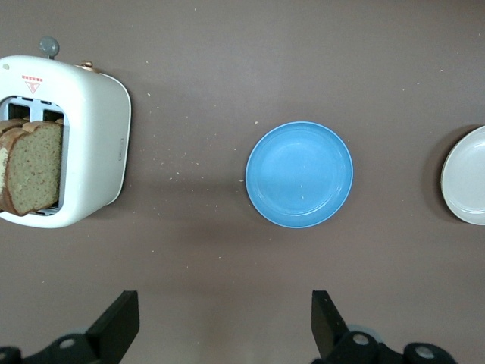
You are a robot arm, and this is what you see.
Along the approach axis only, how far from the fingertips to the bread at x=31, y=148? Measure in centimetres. 17.9
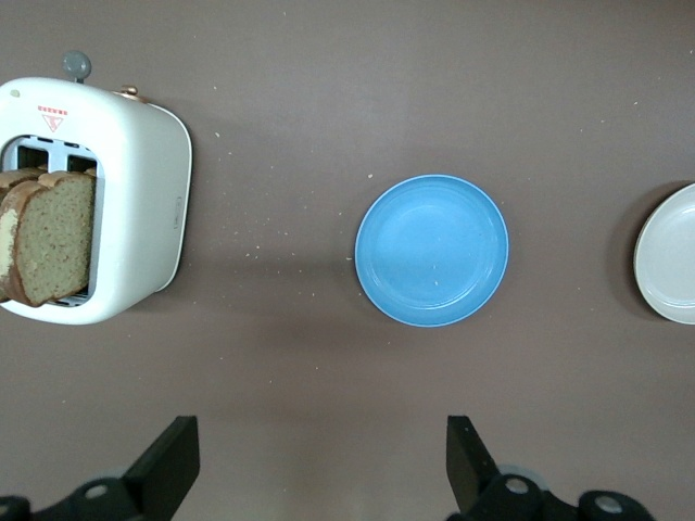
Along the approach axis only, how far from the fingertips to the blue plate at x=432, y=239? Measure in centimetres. 39.3
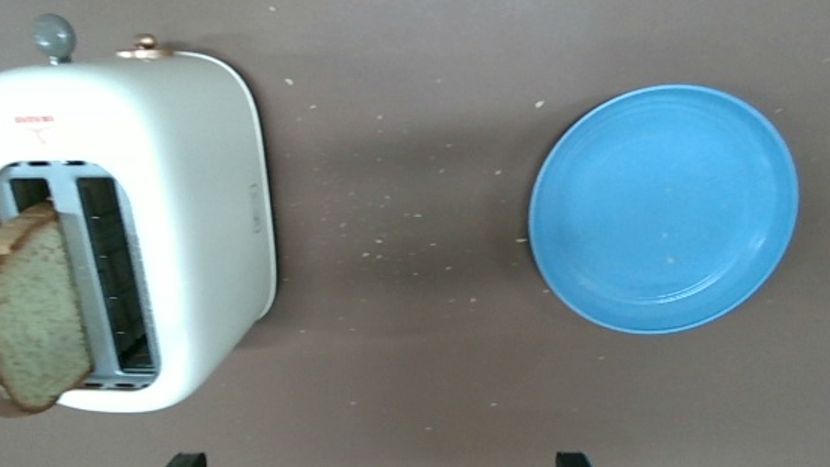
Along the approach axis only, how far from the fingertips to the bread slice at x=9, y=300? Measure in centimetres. 14.5
